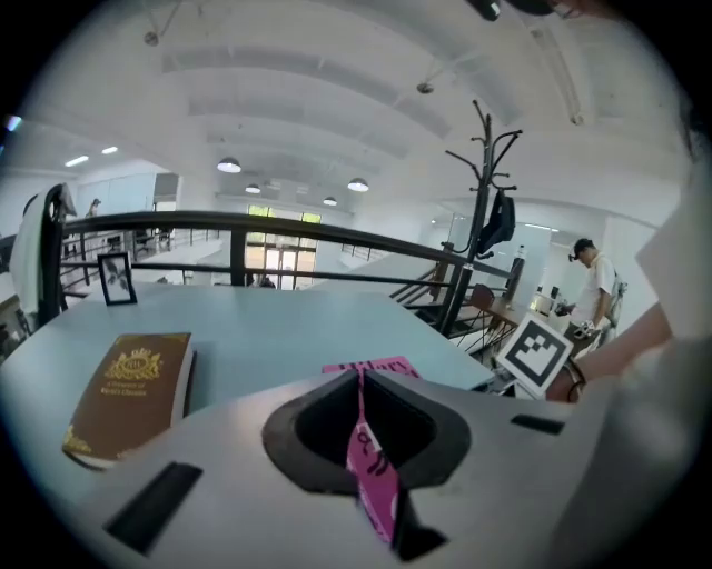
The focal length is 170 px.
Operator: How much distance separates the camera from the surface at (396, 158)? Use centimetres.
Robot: 384.7 cm
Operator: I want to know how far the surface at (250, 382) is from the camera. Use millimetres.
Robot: 215 mm
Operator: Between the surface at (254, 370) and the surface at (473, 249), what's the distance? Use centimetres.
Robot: 81.8 cm
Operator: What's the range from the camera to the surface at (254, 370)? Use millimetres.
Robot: 239 mm
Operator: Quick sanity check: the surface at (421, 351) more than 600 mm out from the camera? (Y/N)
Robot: N
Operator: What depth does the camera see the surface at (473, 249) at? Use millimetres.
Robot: 618 mm
